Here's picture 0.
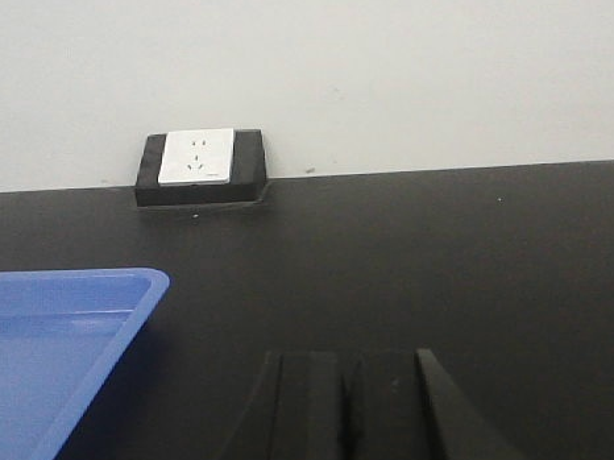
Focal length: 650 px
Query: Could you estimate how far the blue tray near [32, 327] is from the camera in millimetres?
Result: 533 mm
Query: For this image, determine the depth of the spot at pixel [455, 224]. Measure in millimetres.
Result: 652 mm
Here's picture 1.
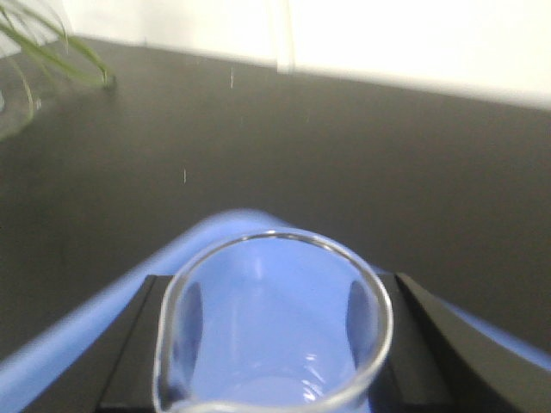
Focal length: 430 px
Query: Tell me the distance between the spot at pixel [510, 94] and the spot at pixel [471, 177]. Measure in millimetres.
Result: 126 mm
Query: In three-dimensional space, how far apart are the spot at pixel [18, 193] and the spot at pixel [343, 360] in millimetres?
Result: 472 mm
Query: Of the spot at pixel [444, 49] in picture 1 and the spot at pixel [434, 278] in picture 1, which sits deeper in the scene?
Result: the spot at pixel [444, 49] in picture 1
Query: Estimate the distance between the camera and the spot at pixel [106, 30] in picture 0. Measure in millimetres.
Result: 819 mm
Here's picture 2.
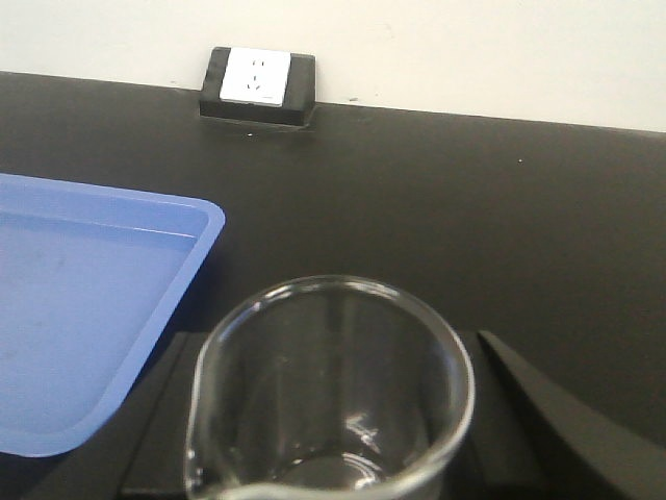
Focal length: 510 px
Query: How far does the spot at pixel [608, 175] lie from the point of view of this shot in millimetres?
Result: 617 mm
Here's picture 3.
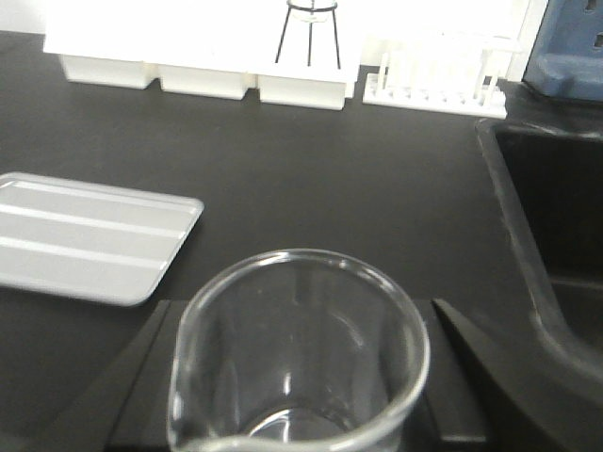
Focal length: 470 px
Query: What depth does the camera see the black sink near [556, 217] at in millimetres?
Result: 764 mm
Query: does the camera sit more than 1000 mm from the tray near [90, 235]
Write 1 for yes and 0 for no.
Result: 0
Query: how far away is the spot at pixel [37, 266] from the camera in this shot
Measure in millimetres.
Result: 422 mm
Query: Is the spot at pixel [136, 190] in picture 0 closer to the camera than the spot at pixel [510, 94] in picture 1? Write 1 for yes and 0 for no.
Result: 0
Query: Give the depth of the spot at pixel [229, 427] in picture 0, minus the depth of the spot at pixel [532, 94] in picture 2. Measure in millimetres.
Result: -329 mm
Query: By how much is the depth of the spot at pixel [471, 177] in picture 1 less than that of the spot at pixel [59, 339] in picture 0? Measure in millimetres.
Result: 108 mm
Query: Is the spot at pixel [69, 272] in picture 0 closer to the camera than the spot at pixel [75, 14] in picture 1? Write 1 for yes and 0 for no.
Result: 1
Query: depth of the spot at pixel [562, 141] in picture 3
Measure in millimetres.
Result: 694 mm
